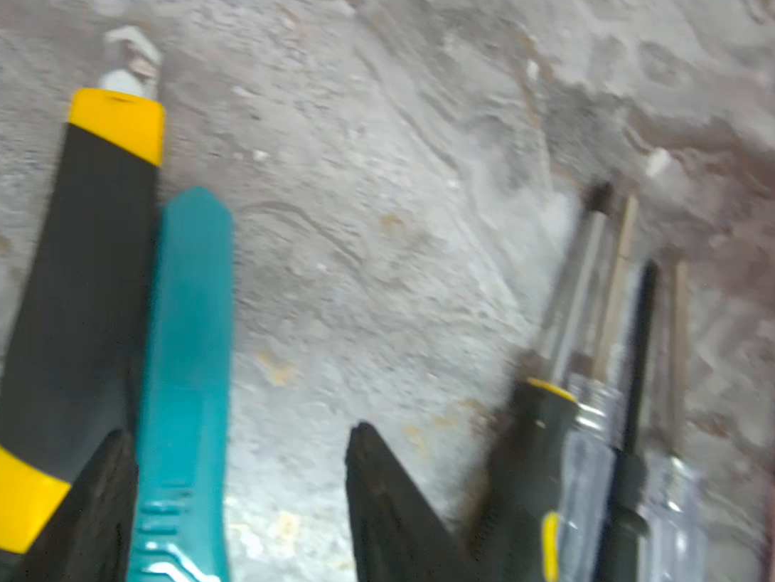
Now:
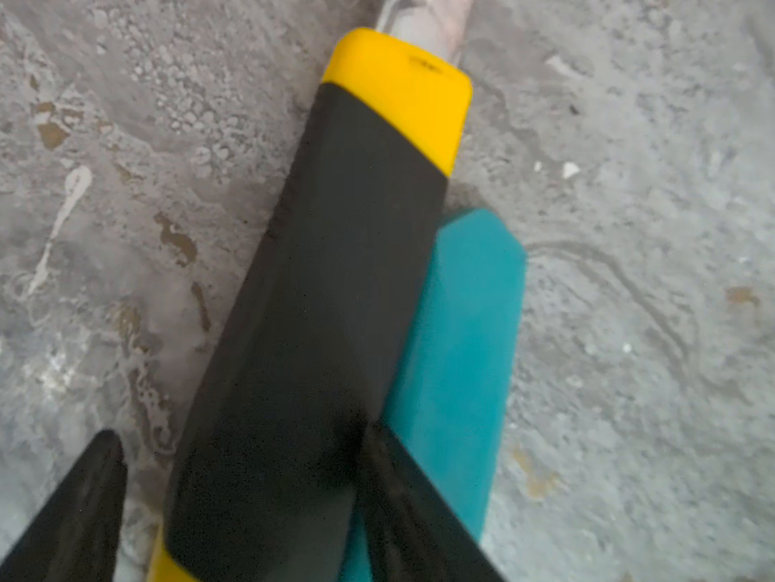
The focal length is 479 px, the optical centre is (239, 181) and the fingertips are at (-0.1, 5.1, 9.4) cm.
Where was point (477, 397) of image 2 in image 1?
[207, 310]
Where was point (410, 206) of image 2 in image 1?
[133, 187]
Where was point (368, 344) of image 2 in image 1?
[114, 283]
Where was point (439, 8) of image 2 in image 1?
[135, 68]
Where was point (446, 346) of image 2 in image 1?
[181, 280]
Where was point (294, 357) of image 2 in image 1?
[64, 293]
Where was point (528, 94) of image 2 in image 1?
[223, 111]
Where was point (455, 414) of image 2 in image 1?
[194, 324]
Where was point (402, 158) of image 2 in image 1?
[124, 158]
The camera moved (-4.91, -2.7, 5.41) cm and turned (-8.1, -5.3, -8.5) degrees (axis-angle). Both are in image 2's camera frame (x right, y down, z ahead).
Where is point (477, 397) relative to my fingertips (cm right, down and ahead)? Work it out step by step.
Same point in image 1: (207, 310)
Lens distortion: small
With the camera's turn undone = (207, 310) rotated by (8.1, 5.3, 8.5) degrees = (238, 237)
Parallax in x = 238 - 477 = -239 px
Pixels from centre = 238 - 239 = -1 px
Depth = (focal length * move right - pixels from centre * move ahead) / parallax = (479 * (-4.91) - (-1) * 5.41) / (-239) = (-2351.89 - (-5.41)) / (-239) = -2346.48 / (-239) = 9.8 cm
Right of the camera ≈ 4.9 cm
Down from the camera ≈ 4.1 cm
From the fingertips = (right, down, depth) - fingertips = (4.9, 4.1, 9.8) - (-0.1, 5.1, 9.4) = (5.0, -1.0, 0.4) cm
Between the fingers? maybe
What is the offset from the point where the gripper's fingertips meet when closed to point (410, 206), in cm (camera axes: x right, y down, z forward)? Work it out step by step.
Same point in image 1: (133, 187)
Lens distortion: small
With the camera's turn undone = (133, 187) rotated by (8.1, 5.3, 8.5) degrees = (183, 107)
Parallax in x = 183 - 410 = -227 px
Pixels from centre = 183 - 239 = -56 px
Depth = (focal length * move right - pixels from centre * move ahead) / parallax = (479 * (-4.91) - (-56) * 5.41) / (-227) = (-2351.89 - (-302.96)) / (-227) = -2048.93 / (-227) = 9.0 cm
Right of the camera = (x - centre x) * depth / focal length = (410 - 239) * 9.0 / 479 = 3.2 cm
Down from the camera = (y - centre y) * depth / focal length = (206 - 181) * 9.0 / 479 = 0.5 cm
From the fingertips = (right, down, depth) - fingertips = (3.2, 0.5, 9.0) - (-0.1, 5.1, 9.4) = (3.3, -4.6, -0.4) cm
Between the fingers? no
